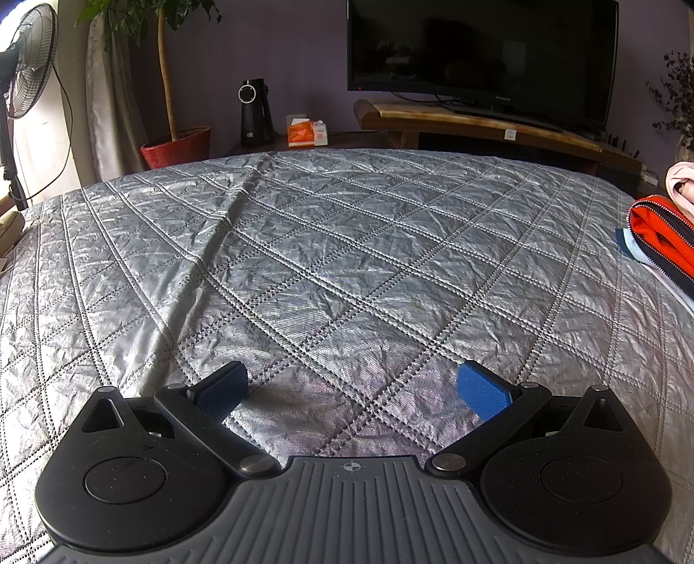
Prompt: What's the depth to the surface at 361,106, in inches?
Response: 39.5 in

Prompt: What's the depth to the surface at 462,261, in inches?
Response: 9.2 in

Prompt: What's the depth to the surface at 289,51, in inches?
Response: 39.8 in

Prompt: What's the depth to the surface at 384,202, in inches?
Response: 12.4 in

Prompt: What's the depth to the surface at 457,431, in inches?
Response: 5.2 in

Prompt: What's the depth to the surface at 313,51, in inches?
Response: 40.2 in

